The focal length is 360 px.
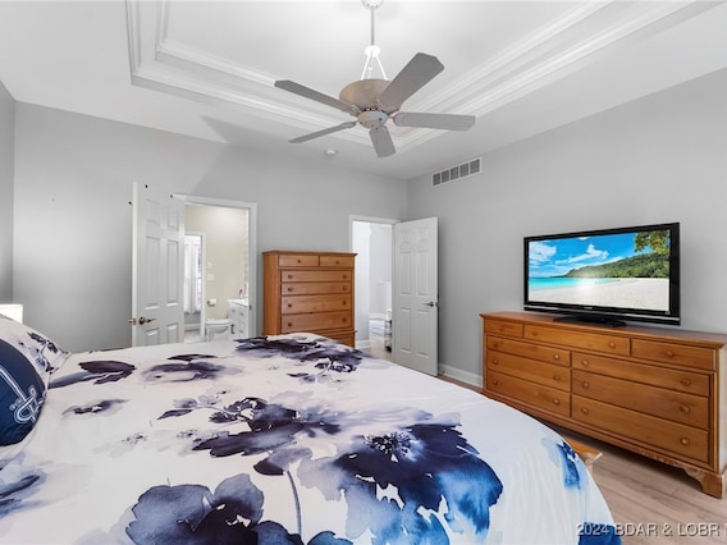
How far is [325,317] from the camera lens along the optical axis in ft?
13.3

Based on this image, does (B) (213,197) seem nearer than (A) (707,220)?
No

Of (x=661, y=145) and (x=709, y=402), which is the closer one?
(x=709, y=402)

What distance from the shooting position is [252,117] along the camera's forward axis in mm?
3152

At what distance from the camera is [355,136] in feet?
12.2

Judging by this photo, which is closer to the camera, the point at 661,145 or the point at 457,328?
the point at 661,145

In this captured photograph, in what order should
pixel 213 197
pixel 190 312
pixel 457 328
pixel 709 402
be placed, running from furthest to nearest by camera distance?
pixel 190 312, pixel 457 328, pixel 213 197, pixel 709 402

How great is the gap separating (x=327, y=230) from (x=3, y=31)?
3167 millimetres

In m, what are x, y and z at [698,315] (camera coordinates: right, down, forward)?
(2.37, 0.30, 2.63)

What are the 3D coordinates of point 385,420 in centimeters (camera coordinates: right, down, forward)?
(7, 49, 118)

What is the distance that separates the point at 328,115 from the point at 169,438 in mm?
3068

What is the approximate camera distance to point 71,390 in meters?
1.40

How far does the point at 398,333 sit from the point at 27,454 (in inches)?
173

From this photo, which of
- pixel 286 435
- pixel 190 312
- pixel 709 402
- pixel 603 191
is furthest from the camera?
pixel 190 312

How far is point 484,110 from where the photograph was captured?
3.10 metres

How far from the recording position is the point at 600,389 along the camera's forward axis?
2.63m

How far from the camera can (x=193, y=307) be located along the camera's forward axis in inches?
268

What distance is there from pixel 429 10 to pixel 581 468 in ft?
8.09

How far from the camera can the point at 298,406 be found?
1.31 metres

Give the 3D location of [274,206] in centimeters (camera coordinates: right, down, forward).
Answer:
(-106, -78, 416)

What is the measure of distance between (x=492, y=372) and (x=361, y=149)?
2.69 metres

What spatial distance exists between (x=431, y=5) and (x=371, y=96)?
0.77 meters

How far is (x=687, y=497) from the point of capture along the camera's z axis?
7.12ft
